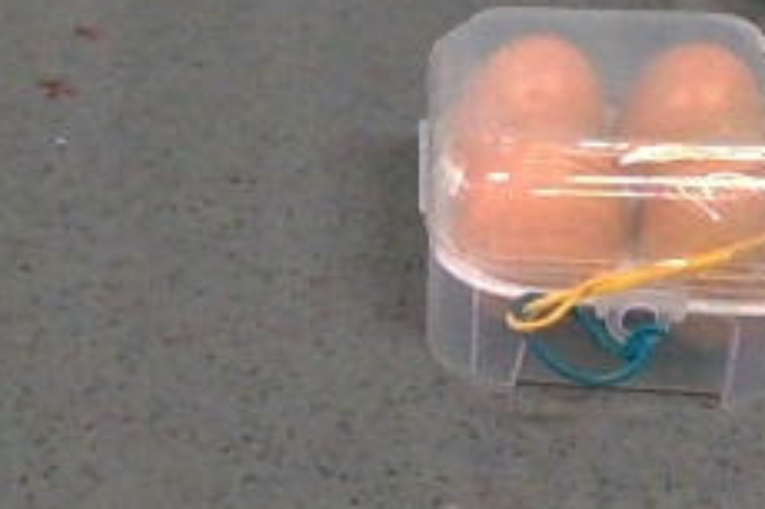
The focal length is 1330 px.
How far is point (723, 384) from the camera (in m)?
0.33
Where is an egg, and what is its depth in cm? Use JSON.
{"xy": [540, 207], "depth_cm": 31.1}
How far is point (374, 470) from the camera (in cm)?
30.7
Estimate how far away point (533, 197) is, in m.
0.31
